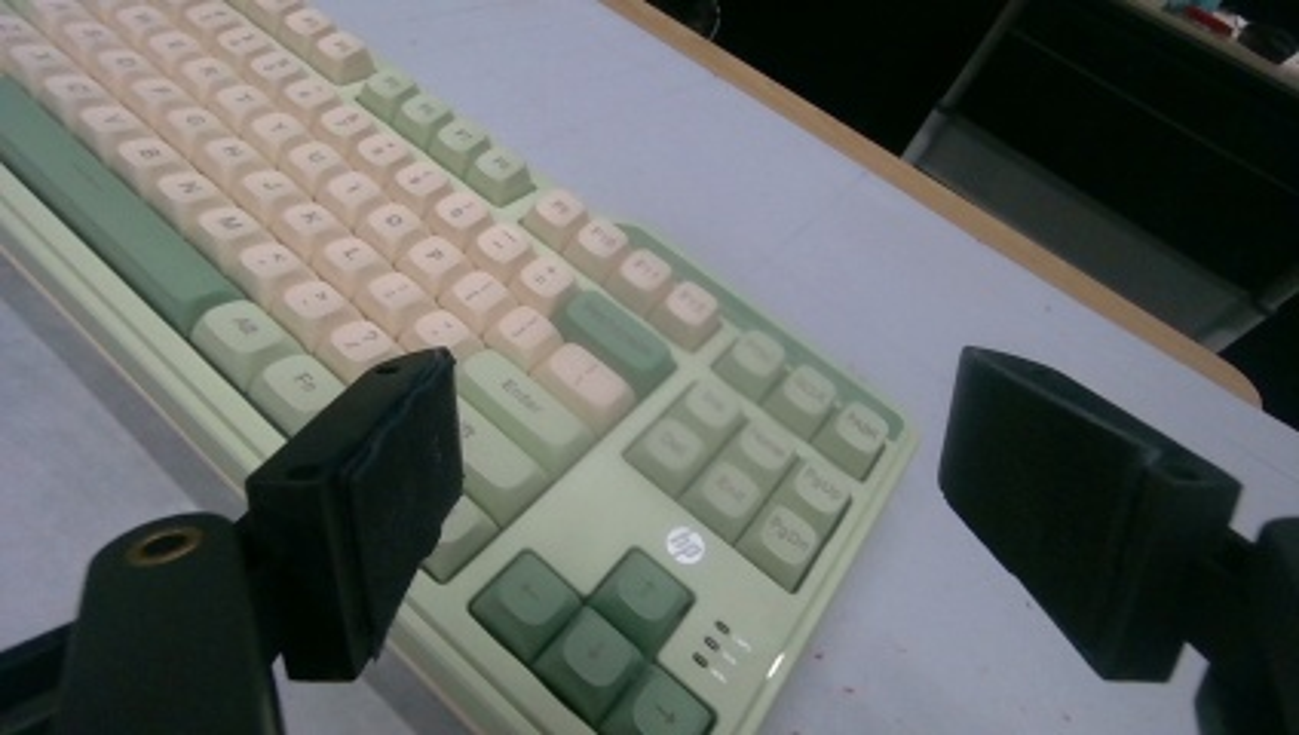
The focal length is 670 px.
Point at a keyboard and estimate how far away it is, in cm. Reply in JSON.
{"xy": [277, 225], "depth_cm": 19.7}
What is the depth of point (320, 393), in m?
0.163
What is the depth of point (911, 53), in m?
1.510
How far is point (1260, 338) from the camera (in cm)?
136.7
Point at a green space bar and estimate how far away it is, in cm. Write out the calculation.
Pixel: (93, 200)
Endpoints: (77, 232), (124, 183)
Size in pixels = √((124 − 77)² + (232 − 183)²) = 68 px
True size ≈ 1.8 cm
Distance from the camera = focal length × true size ÷ size in pixels = 670 × 1.8 ÷ 68 = 17.7 cm
